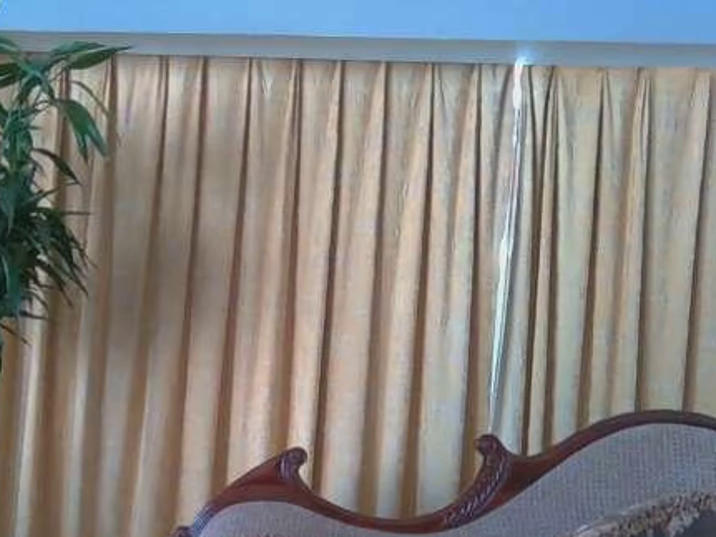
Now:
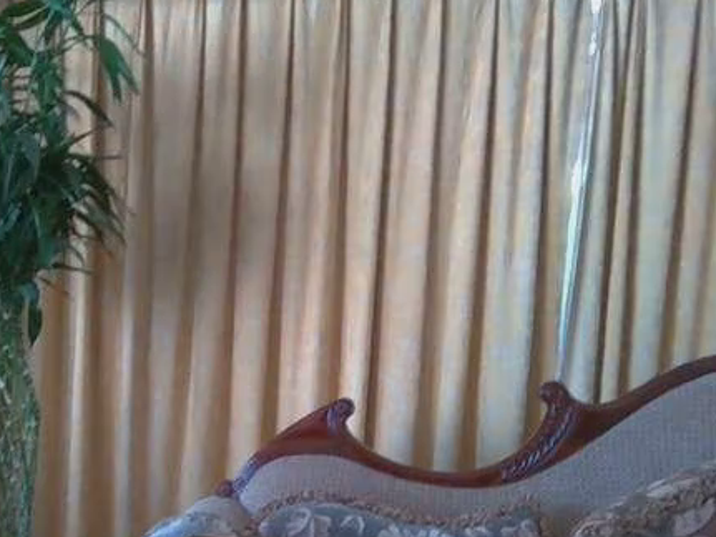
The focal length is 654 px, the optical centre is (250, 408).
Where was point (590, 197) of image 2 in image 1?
[515, 268]
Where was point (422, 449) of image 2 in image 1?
[367, 498]
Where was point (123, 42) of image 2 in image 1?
[94, 107]
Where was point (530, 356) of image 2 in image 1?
[465, 412]
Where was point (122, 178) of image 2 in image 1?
[82, 233]
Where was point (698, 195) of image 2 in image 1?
[607, 271]
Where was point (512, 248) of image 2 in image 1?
[448, 312]
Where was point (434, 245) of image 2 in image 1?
[377, 306]
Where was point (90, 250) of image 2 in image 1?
[49, 299]
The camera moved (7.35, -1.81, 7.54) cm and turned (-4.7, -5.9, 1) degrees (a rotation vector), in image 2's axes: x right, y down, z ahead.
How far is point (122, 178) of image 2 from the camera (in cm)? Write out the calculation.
In image 1: (82, 233)
Lens distortion: small
With the camera's turn undone = (82, 233) rotated by (4.7, 5.9, -1) degrees = (145, 181)
Disparity in x = 145 − 122 = 23 px
Pixels from centre = 145 − 250 = -105 px
Depth = (focal length × move right − pixels from centre × move ahead) ÷ disparity = (654 × 7.35 − (-105) × 7.54) ÷ 23 = (4806.9 − (-791.7)) ÷ 23 = 5598.6 ÷ 23 = 243.4 cm
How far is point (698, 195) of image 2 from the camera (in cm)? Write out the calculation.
In image 1: (607, 271)
Lens distortion: small
With the camera's turn undone = (607, 271) rotated by (4.7, 5.9, -1) degrees = (706, 195)
Disparity in x = 706 − 698 = 8 px, too small to triangulate
Estimated depth ≈ 210.7 cm
